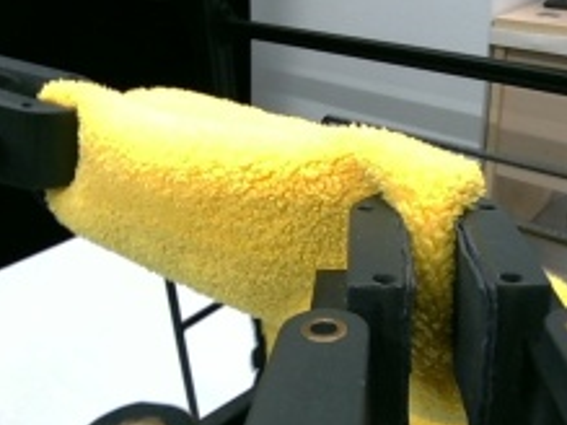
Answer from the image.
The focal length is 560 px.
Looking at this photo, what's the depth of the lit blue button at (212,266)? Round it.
I'd need a view that shows the lit blue button, and this one doesn't.

Point to the cloth, then give the depth in inches.
(236,190), 5 in

